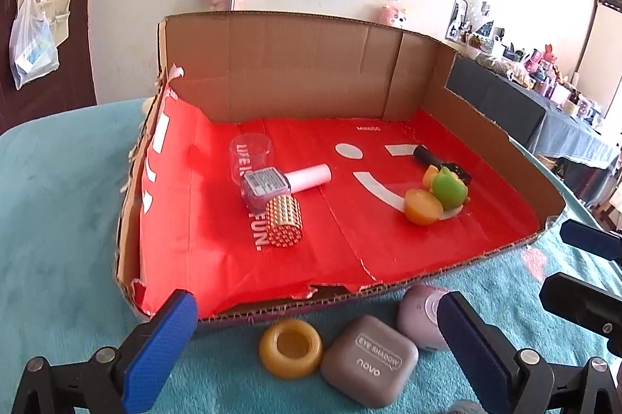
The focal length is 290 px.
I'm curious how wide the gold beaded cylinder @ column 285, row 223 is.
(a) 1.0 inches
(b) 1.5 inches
(a)

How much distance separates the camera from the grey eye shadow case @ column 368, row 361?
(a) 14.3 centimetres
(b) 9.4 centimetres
(a)

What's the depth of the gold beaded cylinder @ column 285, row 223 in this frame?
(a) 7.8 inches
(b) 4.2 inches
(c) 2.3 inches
(a)

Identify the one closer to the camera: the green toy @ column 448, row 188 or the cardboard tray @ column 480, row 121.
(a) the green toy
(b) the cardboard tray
(a)

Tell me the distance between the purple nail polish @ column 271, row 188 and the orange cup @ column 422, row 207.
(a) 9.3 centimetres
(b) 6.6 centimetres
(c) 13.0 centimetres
(c)

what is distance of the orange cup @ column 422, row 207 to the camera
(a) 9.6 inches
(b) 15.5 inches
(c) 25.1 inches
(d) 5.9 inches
(a)

